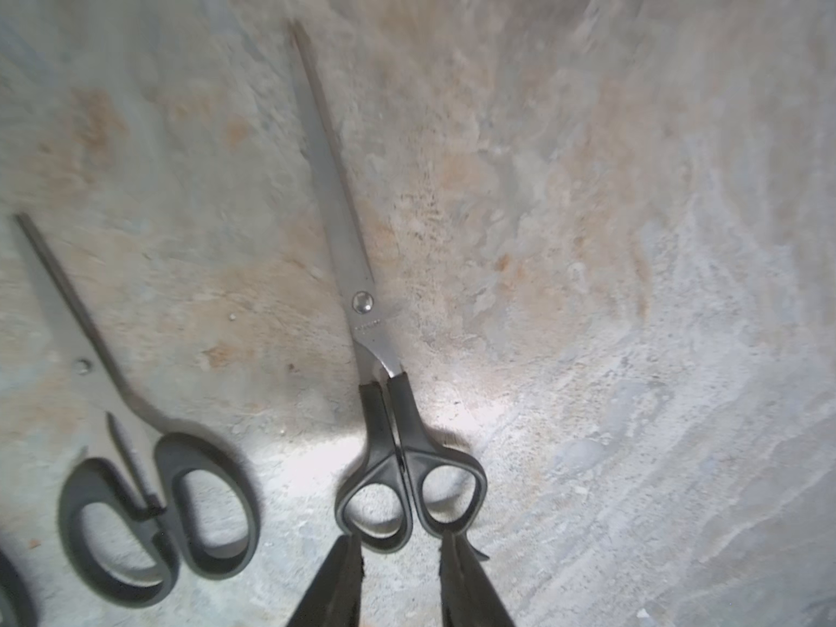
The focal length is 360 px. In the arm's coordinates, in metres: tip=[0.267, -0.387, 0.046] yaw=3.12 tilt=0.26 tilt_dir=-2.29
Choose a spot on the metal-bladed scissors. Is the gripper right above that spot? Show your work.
Metal-bladed scissors: at (402, 457)
Where the gripper would land: (396, 474)
Gap right in the image ≈ 0.003 m
Gap up in the image ≈ 0.005 m
Image right, in the arm's axes = (cos(yaw), sin(yaw)) = (cos(3.12), sin(3.12)) = (-1.000, 0.022)
Image up, in the arm's axes = (-sin(yaw), cos(yaw)) = (-0.022, -1.000)
Move = gap right × image right + gap up × image up = 0.003 × (-1.000, 0.022) + 0.005 × (-0.022, -1.000) = (-0.003, -0.005) m
Target = tip + move = (0.267, -0.387) + (-0.003, -0.005) = (0.264, -0.392) m
Length of the move = √((-0.003)² + (-0.005)²) = 0.006 m
Lined up (within 0.02 m)? 0.006 < 0.02, so yes
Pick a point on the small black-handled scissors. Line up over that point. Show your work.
Small black-handled scissors: at (141, 489)
Where the gripper would land: (396, 474)
Gap right in the image ≈ -0.078 m
Gap up in the image ≈ 0.002 m
Image right, in the arm's axes = (cos(yaw), sin(yaw)) = (cos(3.12), sin(3.12)) = (-1.000, 0.022)
Image up, in the arm's axes = (-sin(yaw), cos(yaw)) = (-0.022, -1.000)
Move = gap right × image right + gap up × image up = -0.078 × (-1.000, 0.022) + 0.002 × (-0.022, -1.000) = (0.078, -0.004) m
Target = tip + move = (0.267, -0.387) + (0.078, -0.004) = (0.345, -0.391) m
Length of the move = √(0.078² + (-0.004)²) = 0.078 m
Already lined up (within 0.02 m)? 0.078 ≥ 0.02, so no
